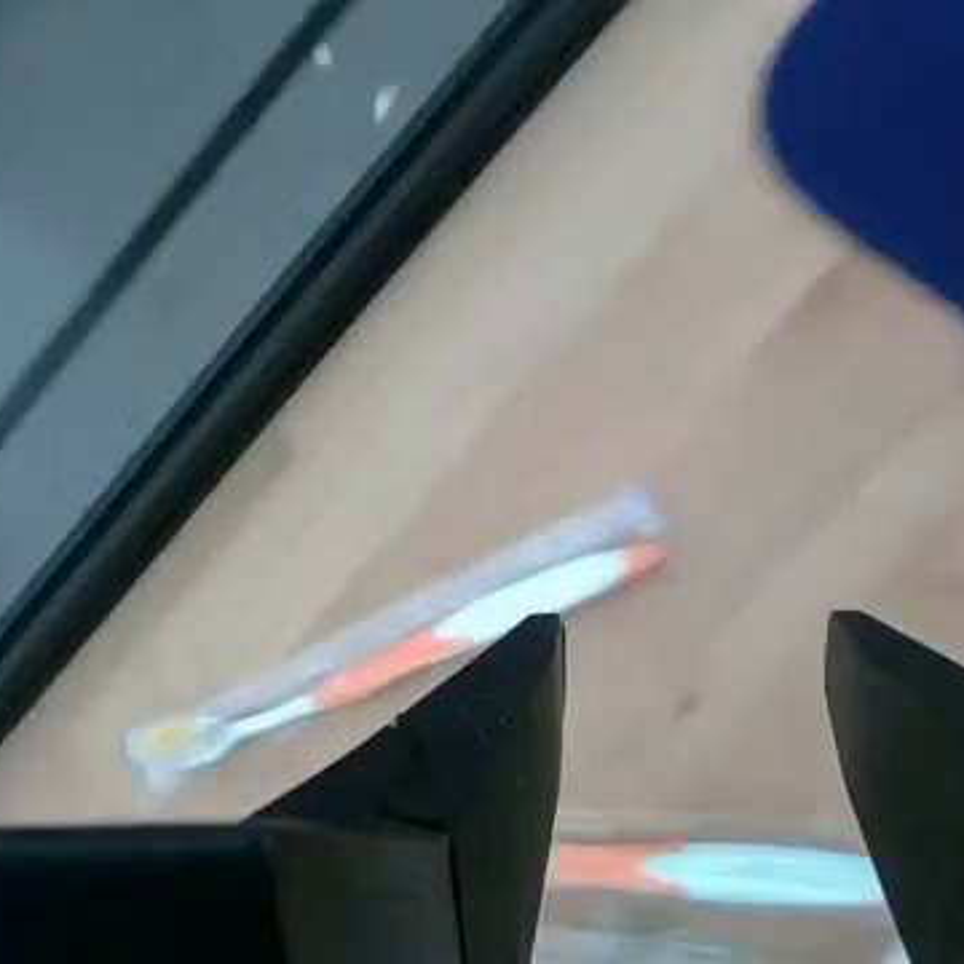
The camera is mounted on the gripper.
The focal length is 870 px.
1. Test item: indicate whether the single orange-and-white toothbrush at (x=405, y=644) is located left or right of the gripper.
Left.
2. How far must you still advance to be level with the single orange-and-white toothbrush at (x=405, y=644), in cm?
13.5 cm.
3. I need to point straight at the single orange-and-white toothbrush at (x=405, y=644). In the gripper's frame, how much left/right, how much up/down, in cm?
Left: 7.2 cm, down: 7.8 cm.
